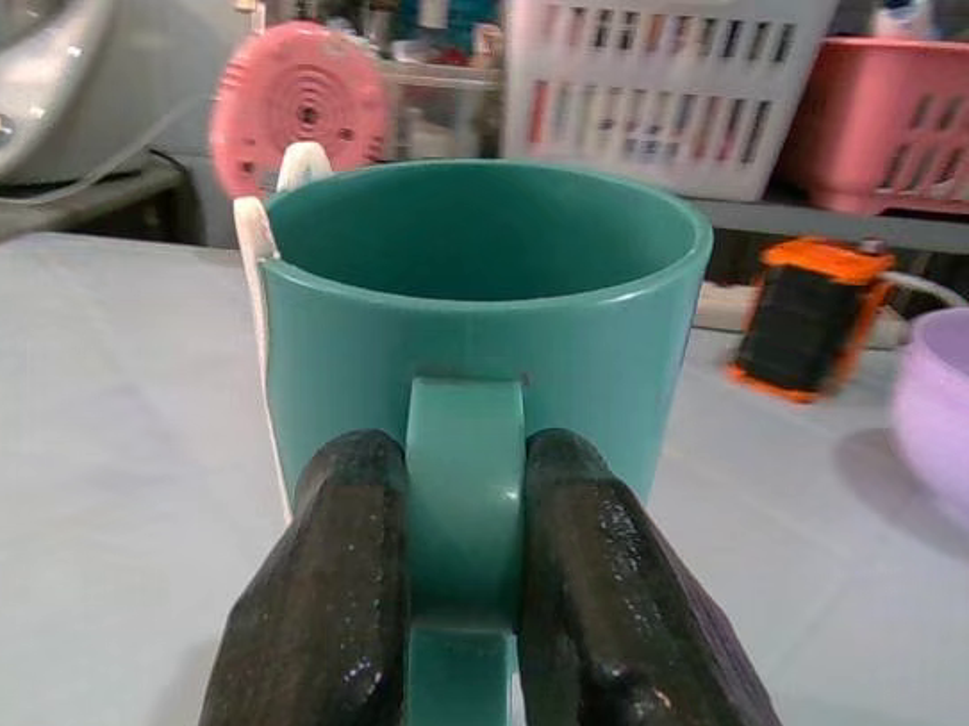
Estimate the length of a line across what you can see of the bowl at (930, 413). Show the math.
Real size ≈ 8.7 cm
Endpoints: (930, 314), (930, 489)
Apparent size = 489 − 314 = 175 px
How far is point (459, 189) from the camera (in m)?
0.166
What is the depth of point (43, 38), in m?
0.760
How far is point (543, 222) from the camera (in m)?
0.165
